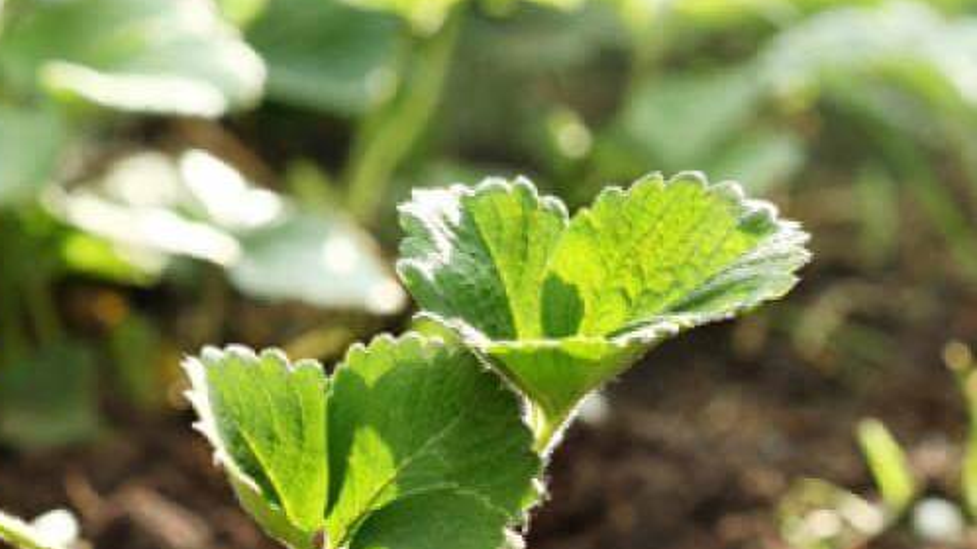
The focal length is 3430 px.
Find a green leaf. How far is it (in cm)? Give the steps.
Position in the image: (589, 275)
Opposite edges: (412, 291), (805, 255)
Apparent size = sqrt((805 - 412)^2 + (291 - 255)^2) = 395 px
True size ≈ 7.1 cm
Depth = focal length * true size / apparent size = 3430 * 7.1 / 395 = 61.7 cm
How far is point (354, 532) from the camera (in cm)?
61.3
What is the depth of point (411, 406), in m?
0.613
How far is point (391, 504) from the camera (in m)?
0.612
